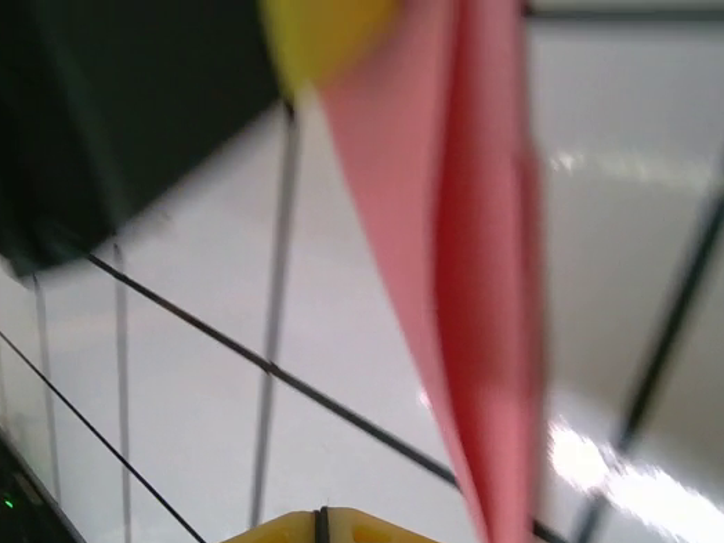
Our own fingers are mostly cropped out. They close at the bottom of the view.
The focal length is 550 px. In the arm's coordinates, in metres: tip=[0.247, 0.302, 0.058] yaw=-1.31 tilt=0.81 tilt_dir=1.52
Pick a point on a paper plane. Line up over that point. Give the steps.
Paper plane: at (477, 277)
Spot straight below the gripper: (474, 444)
Error right in the picture ≈ -0.001 m
Error up in the picture ≈ 0.040 m
Picture right, in the arm's axes = (cos(yaw), sin(yaw)) = (cos(-1.31), sin(-1.31)) = (0.258, -0.966)
Picture up, in the arm's axes = (-sin(yaw), cos(yaw)) = (0.966, 0.258)
Move = error right × picture right + error up × picture up = -0.001 × (0.258, -0.966) + 0.040 × (0.966, 0.258) = (0.038, 0.011) m
New position = tip + move = (0.247, 0.302) + (0.038, 0.011) = (0.285, 0.313) m
Length of the move = √(0.038² + 0.011²) = 0.040 m
Lined up before the move (within 0.02 m)? 0.040 ≥ 0.02, so no
